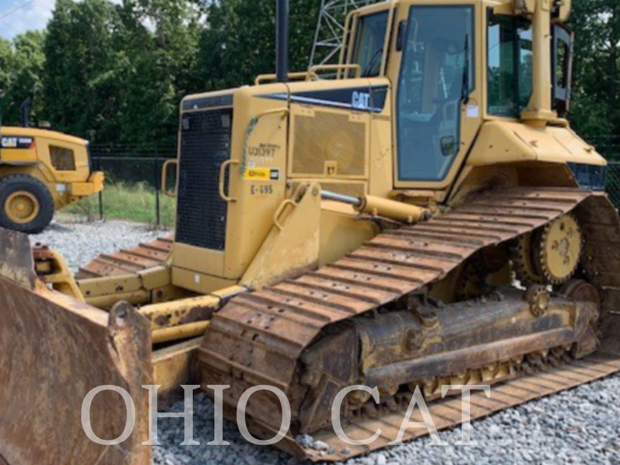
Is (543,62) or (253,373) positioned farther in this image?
(543,62)

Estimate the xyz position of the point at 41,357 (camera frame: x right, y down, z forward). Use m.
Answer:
(-1.38, 0.64, 3.45)

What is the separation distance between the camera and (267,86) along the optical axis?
4.73m

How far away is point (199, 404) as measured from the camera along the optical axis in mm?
4519

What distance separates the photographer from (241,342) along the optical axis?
3945 millimetres

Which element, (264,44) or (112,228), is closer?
(112,228)

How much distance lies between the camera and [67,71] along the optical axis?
3583cm

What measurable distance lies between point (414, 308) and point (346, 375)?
773 mm

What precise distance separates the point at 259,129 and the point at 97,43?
3425cm

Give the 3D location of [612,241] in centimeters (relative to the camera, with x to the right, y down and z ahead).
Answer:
(250, 8, 589)

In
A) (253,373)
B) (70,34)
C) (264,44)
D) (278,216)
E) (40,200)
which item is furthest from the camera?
(70,34)

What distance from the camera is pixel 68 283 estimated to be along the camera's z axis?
388 centimetres

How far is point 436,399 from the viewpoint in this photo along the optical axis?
15.6 feet

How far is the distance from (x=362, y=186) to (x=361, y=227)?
0.33 metres

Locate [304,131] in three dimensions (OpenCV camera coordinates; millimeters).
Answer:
(-41, -713, 4914)

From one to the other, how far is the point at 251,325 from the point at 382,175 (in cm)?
194

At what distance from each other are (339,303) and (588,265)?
10.2ft

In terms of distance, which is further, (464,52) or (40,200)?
(40,200)

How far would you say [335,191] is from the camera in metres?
5.09

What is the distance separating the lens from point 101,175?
1549 cm

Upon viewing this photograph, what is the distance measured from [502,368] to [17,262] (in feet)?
11.5

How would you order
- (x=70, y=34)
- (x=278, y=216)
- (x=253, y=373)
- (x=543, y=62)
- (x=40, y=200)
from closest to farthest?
(x=253, y=373)
(x=278, y=216)
(x=543, y=62)
(x=40, y=200)
(x=70, y=34)

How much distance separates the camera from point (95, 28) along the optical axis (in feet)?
117
